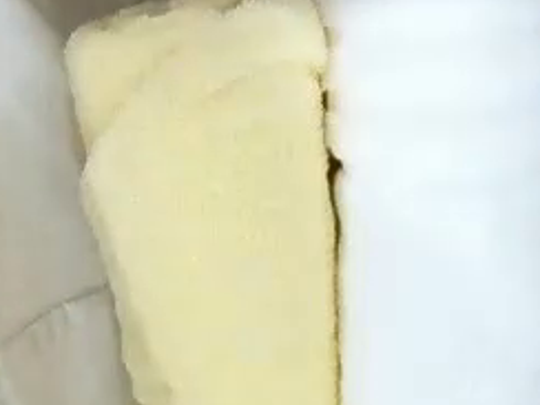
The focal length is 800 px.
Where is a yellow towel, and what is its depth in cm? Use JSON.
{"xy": [198, 89], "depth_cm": 21.3}
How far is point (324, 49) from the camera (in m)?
0.226
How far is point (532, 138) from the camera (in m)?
0.219
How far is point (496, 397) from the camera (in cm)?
23.7
